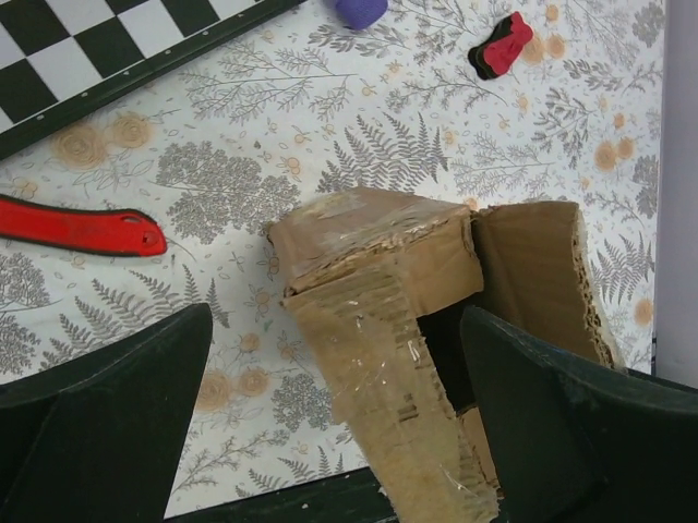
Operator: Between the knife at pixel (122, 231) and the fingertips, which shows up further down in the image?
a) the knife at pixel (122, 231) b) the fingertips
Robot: b
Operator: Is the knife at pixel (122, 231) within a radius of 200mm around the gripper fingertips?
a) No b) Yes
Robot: a
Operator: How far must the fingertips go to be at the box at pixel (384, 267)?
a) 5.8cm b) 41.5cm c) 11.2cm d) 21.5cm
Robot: a
